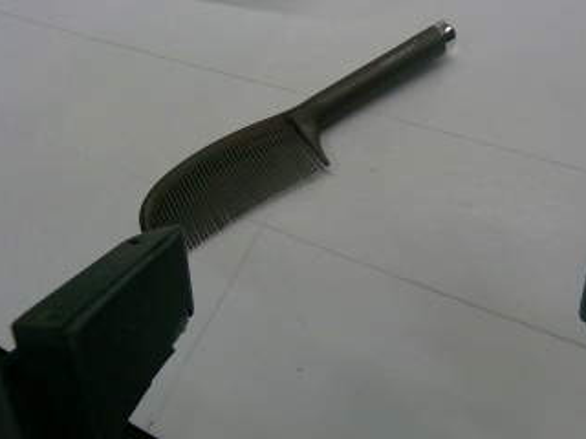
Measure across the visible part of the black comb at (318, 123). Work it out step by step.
Real size ≈ 21.3 cm
Edges: (146, 230), (453, 41)
Apparent size = √((453 - 146)² + (230 - 41)²) = 361 px
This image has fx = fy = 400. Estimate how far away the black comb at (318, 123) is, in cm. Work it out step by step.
Depth = focal length · real size / apparent size = 400 · 21.3 / 361 = 23.6 cm
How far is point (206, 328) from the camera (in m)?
0.194
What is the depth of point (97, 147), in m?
0.253
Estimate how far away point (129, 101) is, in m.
0.269
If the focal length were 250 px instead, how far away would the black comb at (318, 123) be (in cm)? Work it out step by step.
Depth = focal length · real size / apparent size = 250 · 21.3 / 361 = 14.8 cm
